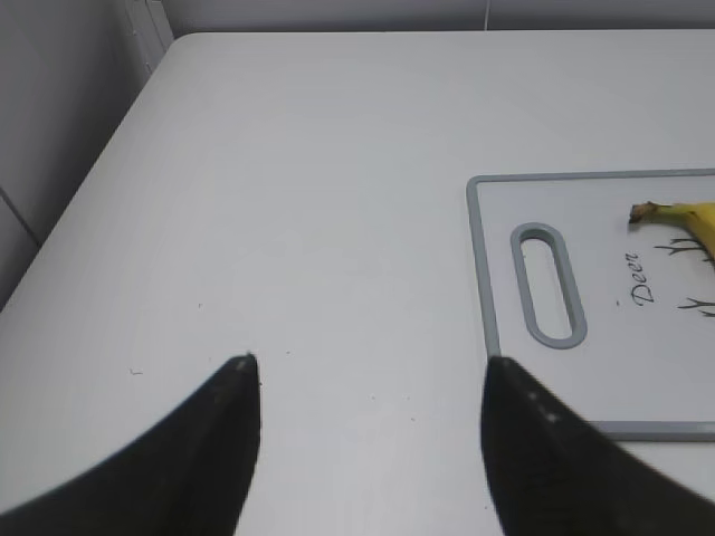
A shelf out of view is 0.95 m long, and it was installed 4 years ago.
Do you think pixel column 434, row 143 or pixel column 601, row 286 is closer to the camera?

Pixel column 601, row 286

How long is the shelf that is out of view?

The shelf is 0.95 m long.

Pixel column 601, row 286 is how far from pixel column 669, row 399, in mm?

About 88 mm

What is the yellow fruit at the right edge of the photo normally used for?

It is normally peeled and eaten as food.

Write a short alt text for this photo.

A robot gripper's view of a white table, with a gray-edged board and part of a banana on the right.

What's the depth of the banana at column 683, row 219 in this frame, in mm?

About 419 mm

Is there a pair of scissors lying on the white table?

No, there are no scissors in view on the table.

